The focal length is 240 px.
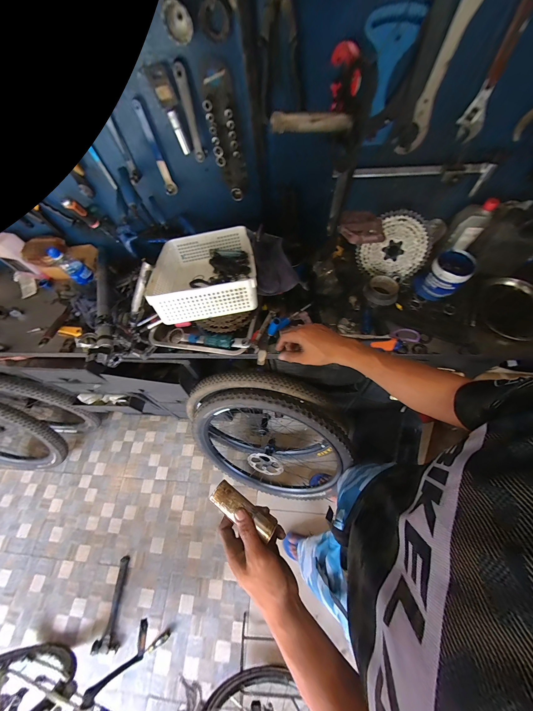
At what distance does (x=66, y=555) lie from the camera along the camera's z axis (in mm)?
1253

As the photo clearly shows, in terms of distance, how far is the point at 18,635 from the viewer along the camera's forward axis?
113.0cm

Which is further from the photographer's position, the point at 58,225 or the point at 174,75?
the point at 58,225

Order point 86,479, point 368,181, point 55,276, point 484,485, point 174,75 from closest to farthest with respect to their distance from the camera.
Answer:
point 484,485 → point 174,75 → point 368,181 → point 55,276 → point 86,479

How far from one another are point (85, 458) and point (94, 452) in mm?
61

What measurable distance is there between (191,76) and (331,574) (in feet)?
3.64

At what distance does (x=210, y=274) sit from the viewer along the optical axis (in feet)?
2.33

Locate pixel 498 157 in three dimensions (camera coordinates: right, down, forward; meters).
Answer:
(0.571, -0.487, 0.594)

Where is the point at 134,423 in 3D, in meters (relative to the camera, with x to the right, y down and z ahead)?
(-0.843, 0.432, 1.544)

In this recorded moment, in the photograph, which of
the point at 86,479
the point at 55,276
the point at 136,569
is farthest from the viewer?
the point at 86,479

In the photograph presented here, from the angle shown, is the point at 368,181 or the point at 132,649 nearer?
the point at 368,181

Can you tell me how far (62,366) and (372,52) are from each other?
3.969 feet

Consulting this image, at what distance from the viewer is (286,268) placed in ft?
2.14

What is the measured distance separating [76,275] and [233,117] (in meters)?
0.71

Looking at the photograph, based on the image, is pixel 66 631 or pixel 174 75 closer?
pixel 174 75

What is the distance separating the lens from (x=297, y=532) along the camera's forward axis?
1.21 m

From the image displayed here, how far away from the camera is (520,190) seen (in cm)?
64.3

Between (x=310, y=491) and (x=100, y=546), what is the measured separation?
44.92 inches

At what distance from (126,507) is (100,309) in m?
1.21

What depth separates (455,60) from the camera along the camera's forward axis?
436 mm

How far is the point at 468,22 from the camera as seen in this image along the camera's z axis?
0.38 metres

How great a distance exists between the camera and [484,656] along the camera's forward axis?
14.6 cm

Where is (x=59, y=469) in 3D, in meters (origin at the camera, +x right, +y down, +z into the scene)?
(-1.249, 0.686, 1.456)
